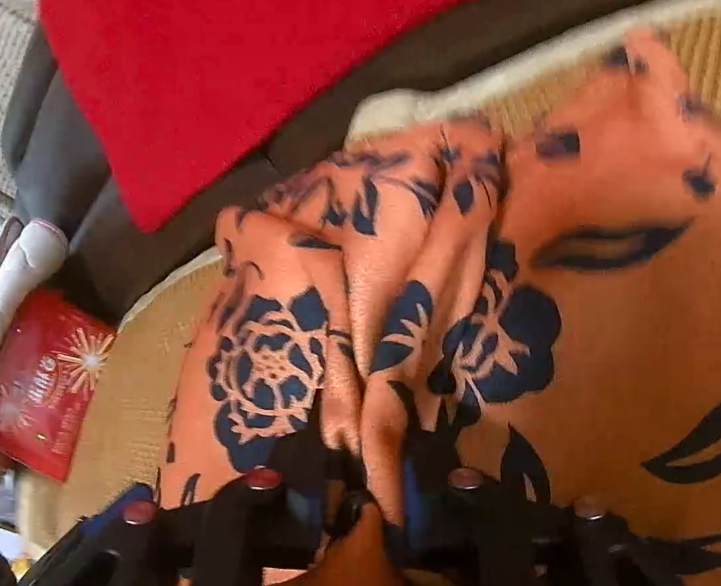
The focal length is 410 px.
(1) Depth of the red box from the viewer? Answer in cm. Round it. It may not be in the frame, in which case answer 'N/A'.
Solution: 49 cm
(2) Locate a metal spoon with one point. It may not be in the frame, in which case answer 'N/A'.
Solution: N/A
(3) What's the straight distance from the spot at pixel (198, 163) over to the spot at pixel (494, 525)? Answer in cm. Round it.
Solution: 41 cm
